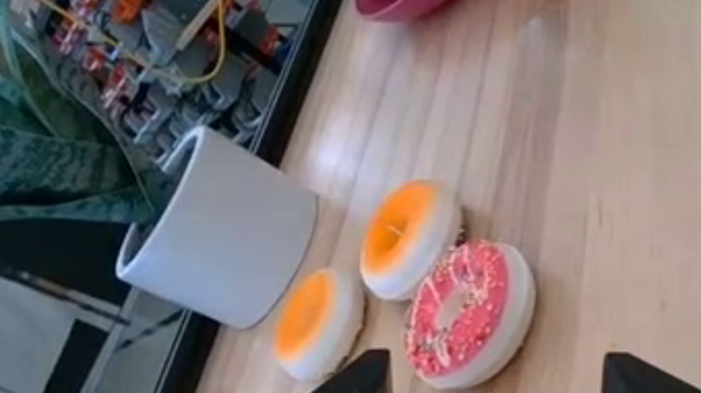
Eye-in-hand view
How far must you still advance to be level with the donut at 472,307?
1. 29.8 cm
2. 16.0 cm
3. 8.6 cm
3
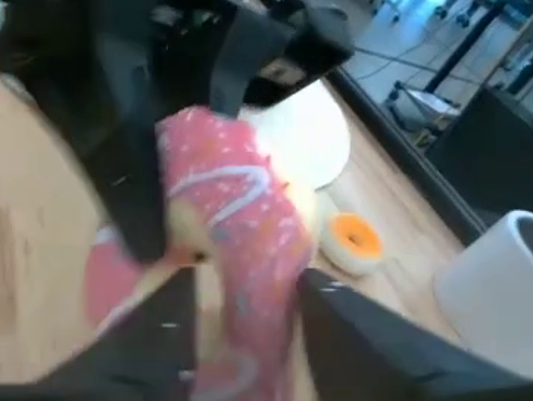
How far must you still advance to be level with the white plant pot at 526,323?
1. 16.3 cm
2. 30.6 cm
1
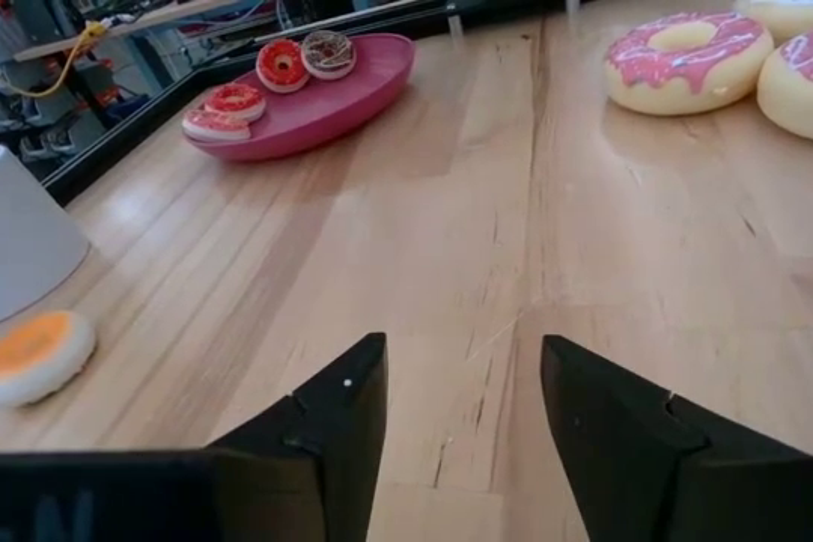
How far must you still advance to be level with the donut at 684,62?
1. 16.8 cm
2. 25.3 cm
1
